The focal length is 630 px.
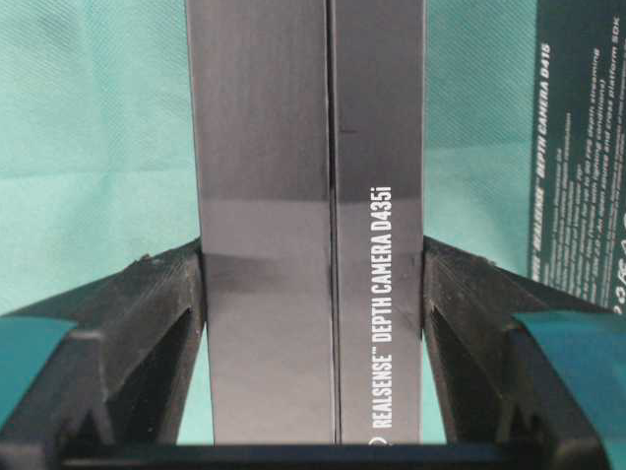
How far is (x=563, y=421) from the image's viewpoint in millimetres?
88

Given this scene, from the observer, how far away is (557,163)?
240 mm

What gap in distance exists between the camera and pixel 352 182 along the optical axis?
136 mm

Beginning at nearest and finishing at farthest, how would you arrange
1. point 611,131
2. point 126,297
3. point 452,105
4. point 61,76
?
point 126,297 → point 611,131 → point 61,76 → point 452,105

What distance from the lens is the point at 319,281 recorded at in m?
0.141

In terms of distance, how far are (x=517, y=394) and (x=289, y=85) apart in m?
0.076

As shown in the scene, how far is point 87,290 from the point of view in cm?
12.0

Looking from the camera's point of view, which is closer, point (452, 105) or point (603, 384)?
point (603, 384)

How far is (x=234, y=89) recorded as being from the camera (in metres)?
0.132

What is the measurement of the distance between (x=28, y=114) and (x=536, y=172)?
0.661ft

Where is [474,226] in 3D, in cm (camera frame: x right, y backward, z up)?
(7.0, -27.2, 0.4)

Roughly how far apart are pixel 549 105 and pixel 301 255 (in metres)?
0.148

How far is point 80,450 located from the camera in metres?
0.092

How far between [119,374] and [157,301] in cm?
2.0

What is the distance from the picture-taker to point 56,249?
10.15 inches

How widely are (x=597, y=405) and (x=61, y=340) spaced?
7.9cm

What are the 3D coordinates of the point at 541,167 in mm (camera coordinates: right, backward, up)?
(92, -254, 27)

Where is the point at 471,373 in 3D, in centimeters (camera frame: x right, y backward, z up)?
(3.3, -12.9, -2.8)

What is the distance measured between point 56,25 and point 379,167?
0.481 ft

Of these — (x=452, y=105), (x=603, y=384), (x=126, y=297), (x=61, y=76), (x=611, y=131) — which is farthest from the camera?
(x=452, y=105)

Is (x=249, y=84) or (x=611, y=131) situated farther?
(x=611, y=131)

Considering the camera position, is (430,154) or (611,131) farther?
(430,154)

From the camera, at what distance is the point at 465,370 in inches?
5.17
